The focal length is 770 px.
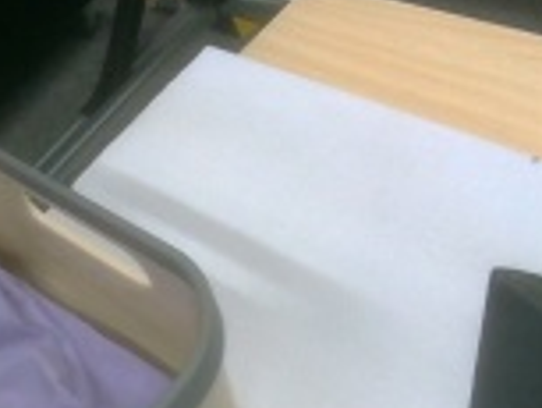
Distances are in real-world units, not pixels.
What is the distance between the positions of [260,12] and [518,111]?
122.5cm

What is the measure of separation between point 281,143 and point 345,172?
0.130 feet

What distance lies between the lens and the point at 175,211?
1.290 ft

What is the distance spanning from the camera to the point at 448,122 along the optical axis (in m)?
0.429

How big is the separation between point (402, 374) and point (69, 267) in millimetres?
151

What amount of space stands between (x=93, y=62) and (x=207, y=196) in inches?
50.19

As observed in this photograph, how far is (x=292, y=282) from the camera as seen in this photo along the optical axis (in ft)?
1.159

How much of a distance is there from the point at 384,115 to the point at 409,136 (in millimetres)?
20

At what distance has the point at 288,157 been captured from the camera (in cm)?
40.3

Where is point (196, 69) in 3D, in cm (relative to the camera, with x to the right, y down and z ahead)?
(-4.6, -7.9, 46.2)

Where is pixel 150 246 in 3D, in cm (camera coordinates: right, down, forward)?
(-4.3, 1.5, 26.6)

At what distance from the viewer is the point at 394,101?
446 millimetres

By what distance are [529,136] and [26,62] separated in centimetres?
124.6

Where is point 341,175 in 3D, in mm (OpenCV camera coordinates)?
(33, -13, 390)

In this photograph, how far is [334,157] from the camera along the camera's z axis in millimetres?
398

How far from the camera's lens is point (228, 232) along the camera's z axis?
1.243 ft

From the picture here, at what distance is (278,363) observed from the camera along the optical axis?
328 mm

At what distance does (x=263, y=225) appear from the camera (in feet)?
1.238
